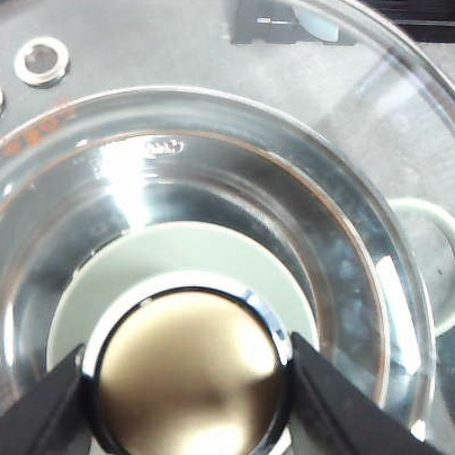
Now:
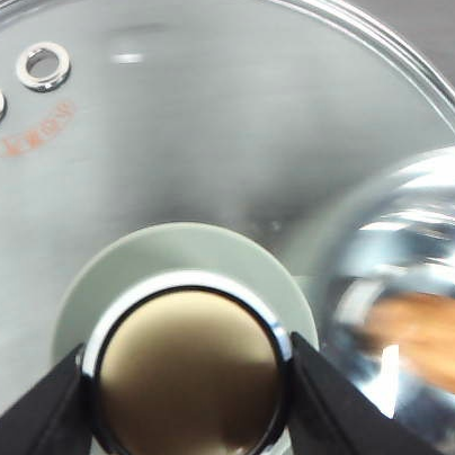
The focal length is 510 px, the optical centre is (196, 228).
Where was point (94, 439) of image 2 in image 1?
on the gripper
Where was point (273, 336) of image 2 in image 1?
moved
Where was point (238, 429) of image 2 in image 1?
moved
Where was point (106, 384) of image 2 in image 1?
moved
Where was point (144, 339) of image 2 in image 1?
moved
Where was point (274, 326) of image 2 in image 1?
moved
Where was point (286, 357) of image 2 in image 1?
on the gripper
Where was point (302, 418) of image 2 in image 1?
on the gripper
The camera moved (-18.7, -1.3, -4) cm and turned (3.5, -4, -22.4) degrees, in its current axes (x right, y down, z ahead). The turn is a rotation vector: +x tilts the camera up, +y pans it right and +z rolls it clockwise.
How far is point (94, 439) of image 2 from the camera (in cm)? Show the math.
In image 1: it moves with the camera, so can't triangulate
Depth by eye ≈ 11.5 cm
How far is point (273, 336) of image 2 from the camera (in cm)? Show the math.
In image 1: it moved, so can't triangulate
Depth by eye ≈ 11.0 cm
